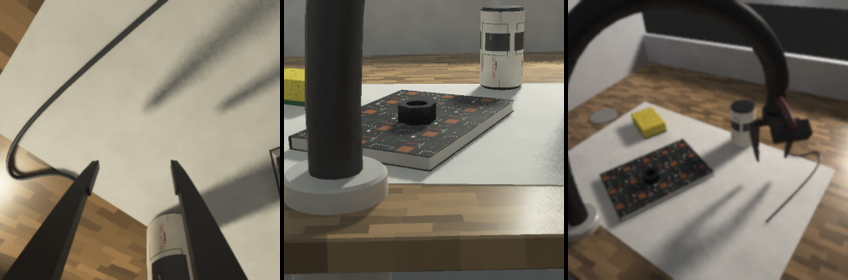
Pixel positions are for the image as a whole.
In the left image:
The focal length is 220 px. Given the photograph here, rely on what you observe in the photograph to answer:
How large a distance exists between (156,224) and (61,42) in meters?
0.22

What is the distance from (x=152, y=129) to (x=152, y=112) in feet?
0.06

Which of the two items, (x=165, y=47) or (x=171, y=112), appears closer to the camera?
(x=165, y=47)

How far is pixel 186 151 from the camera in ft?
0.76

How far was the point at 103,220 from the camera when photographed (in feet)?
0.94

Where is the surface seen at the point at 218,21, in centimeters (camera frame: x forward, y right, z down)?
(17.3, 6.4, -9.6)

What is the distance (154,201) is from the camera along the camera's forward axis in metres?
0.27

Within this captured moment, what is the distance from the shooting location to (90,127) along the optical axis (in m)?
0.22

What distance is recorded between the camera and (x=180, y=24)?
17.6 centimetres

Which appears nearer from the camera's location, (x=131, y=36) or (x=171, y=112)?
(x=131, y=36)

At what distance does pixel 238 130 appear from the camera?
21.8 cm

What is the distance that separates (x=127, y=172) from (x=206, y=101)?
0.375 ft

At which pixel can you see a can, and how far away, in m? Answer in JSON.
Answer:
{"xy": [167, 249], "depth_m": 0.227}

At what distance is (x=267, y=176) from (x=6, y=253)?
0.37 metres

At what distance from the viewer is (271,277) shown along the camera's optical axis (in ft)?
1.10

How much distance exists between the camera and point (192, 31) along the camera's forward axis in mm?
178

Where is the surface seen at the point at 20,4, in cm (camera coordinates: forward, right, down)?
(17.5, -9.3, -10.6)
